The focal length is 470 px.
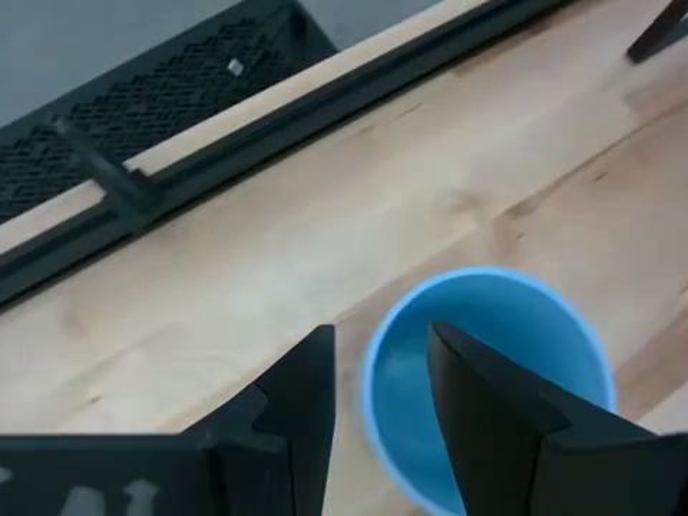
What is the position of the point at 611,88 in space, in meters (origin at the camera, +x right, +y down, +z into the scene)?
(0.173, -0.110, 0.302)

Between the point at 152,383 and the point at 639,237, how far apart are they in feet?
0.939

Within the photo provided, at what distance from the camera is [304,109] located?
263mm

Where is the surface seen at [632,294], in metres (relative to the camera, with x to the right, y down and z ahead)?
(0.164, 0.021, 0.265)

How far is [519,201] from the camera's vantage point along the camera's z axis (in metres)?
0.276

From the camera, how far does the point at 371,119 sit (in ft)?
0.928

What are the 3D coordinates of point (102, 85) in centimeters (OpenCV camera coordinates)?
(-29.6, -21.1, 56.2)

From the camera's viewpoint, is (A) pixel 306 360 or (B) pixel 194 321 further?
(B) pixel 194 321

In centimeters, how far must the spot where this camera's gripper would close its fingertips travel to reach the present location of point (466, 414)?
3.2

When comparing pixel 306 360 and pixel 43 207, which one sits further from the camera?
pixel 43 207

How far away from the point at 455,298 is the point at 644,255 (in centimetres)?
15.6

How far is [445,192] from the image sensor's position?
0.900ft

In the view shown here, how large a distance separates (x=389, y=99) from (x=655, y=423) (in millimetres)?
235

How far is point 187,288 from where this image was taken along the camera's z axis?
0.816 ft

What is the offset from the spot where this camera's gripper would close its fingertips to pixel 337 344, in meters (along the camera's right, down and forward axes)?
(-0.012, 0.026, 0.137)

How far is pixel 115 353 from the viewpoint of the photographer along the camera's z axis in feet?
0.779

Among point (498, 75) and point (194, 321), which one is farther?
point (498, 75)

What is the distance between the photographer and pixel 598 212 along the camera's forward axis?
0.278 m

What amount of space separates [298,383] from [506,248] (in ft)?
0.723

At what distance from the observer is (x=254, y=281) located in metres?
0.252

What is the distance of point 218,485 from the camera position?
3.6cm

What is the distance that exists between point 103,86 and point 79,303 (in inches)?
16.70

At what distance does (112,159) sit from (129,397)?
0.396ft

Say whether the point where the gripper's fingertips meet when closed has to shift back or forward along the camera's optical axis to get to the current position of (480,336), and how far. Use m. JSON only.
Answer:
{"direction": "forward", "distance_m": 0.102}

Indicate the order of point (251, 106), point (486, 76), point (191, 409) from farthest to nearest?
1. point (486, 76)
2. point (251, 106)
3. point (191, 409)

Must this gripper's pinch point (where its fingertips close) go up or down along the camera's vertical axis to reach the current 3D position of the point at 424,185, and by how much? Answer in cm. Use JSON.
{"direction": "up", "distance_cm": 6.3}

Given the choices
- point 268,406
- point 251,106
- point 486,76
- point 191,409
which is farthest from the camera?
point 486,76
